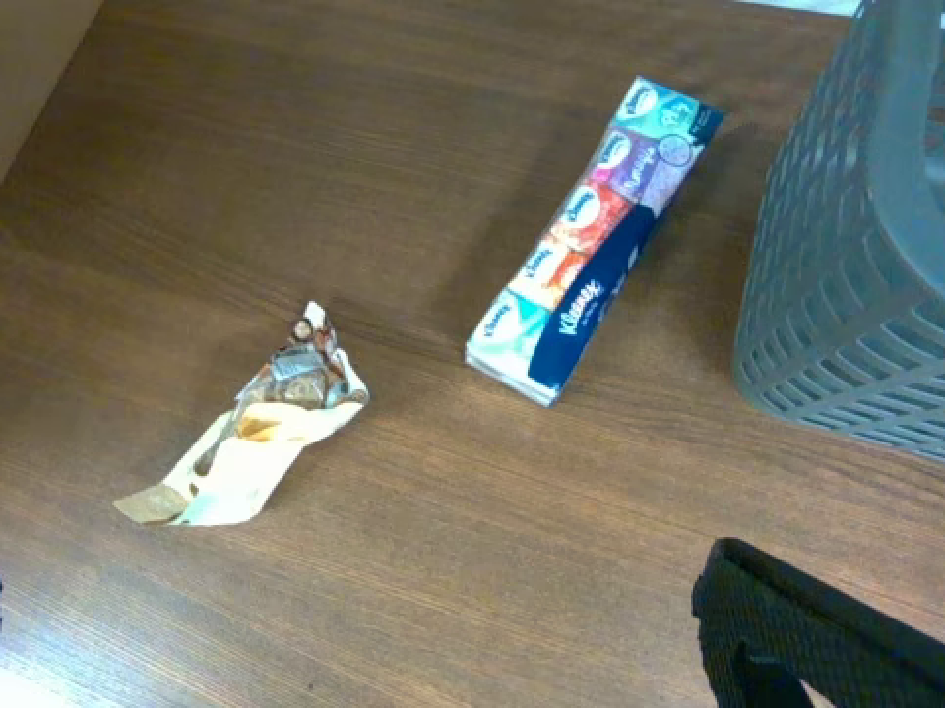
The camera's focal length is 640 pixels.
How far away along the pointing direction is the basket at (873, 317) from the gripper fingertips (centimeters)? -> Measured along the approach axis, the fingertips are short of the basket at (873, 317) by 18 centimeters.
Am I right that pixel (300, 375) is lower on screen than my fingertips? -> No.
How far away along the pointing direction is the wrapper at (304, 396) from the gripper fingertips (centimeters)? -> Measured along the approach axis, the fingertips are short of the wrapper at (304, 396) by 32 centimeters.
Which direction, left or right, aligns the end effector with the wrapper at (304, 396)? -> To line up with the wrapper at (304, 396), the gripper must shift left.
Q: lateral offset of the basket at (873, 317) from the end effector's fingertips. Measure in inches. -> Lining my fingers up with the basket at (873, 317) takes a sideways move of 8 inches to the right.
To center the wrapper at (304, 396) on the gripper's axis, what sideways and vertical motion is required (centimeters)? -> To line the gripper up with the wrapper at (304, 396) in its own frame, it should move 5 centimeters to the left and 15 centimeters down.
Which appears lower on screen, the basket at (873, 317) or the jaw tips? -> The jaw tips are lower in the image.
